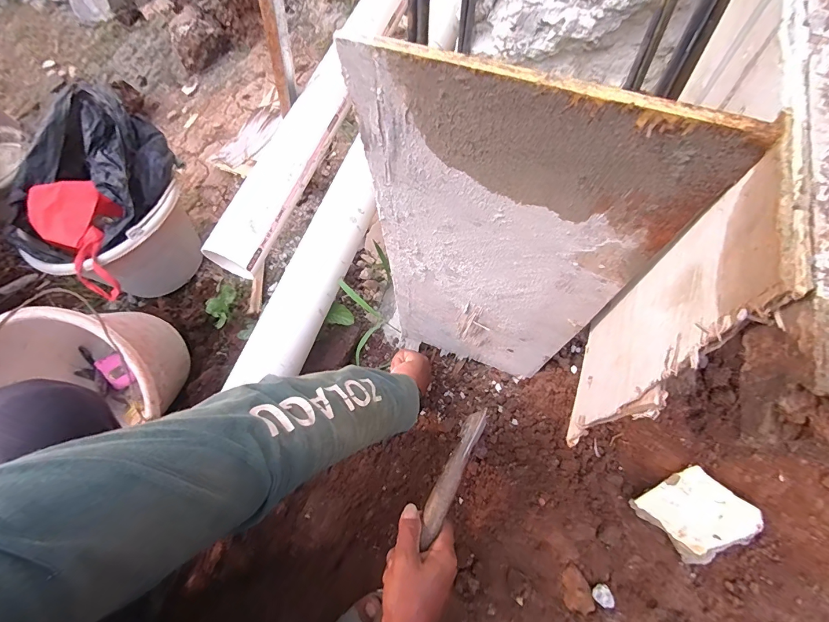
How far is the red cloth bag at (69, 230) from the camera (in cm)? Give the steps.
Opposite edges: (28, 190), (120, 292)
Actual span ~ 24.8 cm
Apparent span = sqrt((120 - 28)**2 + (292 - 190)**2) = 137 px
Focal length ~ 380 px
Depth = focal length * actual span / apparent span = 380 * 24.8 / 137 = 68.8 cm
